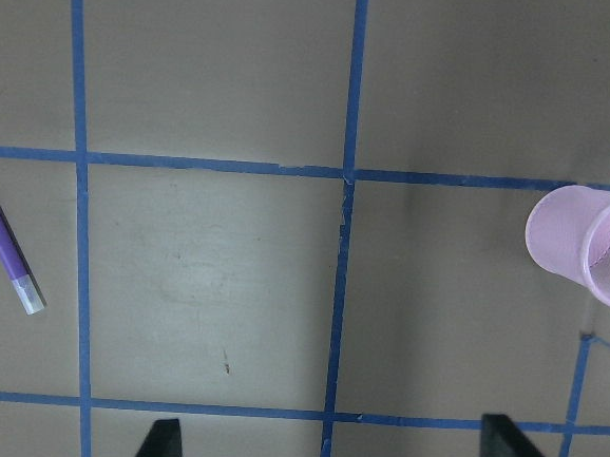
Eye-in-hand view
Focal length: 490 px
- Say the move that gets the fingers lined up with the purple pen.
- Left: 27.4 cm / up: 3.0 cm
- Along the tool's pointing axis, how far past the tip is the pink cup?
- 20.1 cm
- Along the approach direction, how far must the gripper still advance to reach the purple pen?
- 28.7 cm
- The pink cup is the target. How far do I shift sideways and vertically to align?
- Right: 19.8 cm / up: 4.0 cm
